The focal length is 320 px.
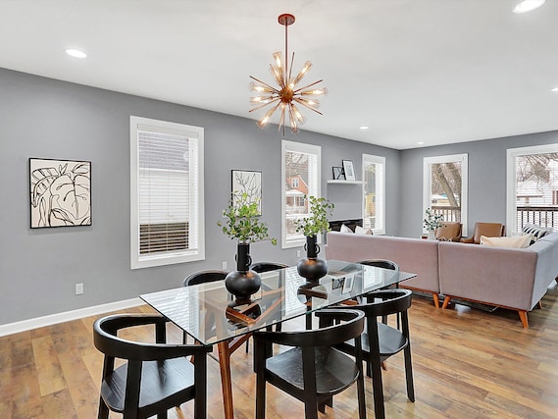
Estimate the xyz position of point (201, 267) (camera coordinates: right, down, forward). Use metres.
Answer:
(-1.07, 0.80, 4.49)

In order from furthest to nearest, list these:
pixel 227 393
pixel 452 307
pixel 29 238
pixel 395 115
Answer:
pixel 395 115, pixel 452 307, pixel 29 238, pixel 227 393

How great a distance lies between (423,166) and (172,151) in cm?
606

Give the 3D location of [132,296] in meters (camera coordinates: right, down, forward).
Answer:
(-1.77, 1.05, 3.91)

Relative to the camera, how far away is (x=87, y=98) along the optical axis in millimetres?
3576

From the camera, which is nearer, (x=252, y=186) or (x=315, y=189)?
(x=252, y=186)

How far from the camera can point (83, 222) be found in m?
3.54

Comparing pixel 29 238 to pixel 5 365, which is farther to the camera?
pixel 29 238

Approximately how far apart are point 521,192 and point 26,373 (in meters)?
7.93

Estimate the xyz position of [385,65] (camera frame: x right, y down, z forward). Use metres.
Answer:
(1.02, -1.37, 3.07)

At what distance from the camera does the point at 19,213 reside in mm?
3184

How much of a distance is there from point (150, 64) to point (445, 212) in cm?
694

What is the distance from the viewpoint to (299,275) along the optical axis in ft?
8.46

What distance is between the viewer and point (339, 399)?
6.85 ft

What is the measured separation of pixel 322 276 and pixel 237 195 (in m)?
2.34

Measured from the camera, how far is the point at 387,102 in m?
4.25

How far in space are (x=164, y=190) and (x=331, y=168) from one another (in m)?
3.40

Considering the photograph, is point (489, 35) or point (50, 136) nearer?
point (489, 35)

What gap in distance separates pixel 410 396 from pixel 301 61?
2.80 meters

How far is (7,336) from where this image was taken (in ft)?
10.1

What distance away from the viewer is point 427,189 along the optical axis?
7741mm

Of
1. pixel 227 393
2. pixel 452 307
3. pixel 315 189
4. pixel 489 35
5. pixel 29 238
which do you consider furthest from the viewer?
pixel 315 189

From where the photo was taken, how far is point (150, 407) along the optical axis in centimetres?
134
